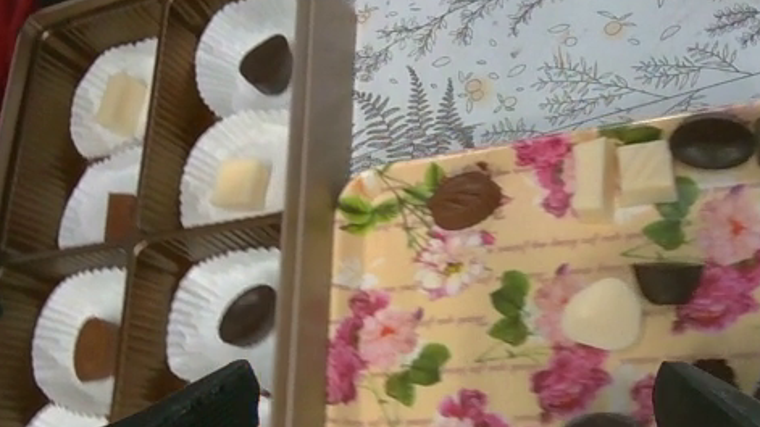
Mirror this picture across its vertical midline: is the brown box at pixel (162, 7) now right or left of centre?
right

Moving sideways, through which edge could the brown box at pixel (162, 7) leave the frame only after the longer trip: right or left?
right

